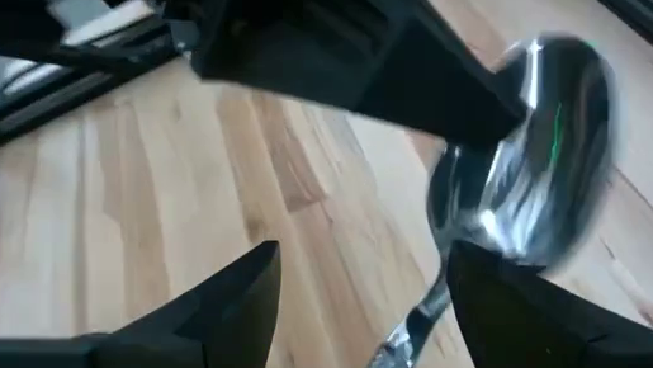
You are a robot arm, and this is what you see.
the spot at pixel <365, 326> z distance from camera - 32.2cm
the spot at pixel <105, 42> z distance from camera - 57.6cm
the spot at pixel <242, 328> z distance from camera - 7.5cm
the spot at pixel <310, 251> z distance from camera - 36.6cm
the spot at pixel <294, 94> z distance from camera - 11.1cm
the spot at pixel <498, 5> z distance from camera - 43.9cm
